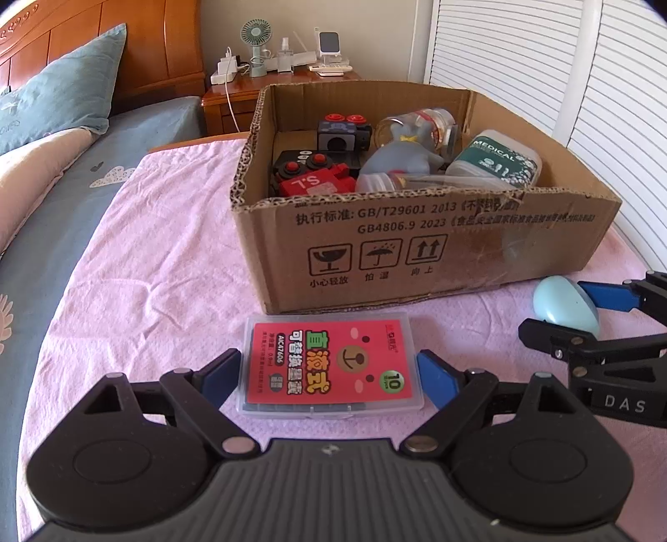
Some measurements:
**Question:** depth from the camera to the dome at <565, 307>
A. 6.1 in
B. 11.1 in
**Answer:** A.

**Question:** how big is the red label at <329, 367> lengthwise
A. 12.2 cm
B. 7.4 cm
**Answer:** B.

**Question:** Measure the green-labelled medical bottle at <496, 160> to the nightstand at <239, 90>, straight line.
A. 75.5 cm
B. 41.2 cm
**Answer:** A.

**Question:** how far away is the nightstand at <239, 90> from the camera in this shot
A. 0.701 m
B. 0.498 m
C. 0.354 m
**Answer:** A.

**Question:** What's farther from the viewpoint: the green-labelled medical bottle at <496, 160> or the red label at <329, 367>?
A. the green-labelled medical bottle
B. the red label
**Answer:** A.

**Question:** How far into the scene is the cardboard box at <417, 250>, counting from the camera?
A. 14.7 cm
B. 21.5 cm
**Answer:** A.

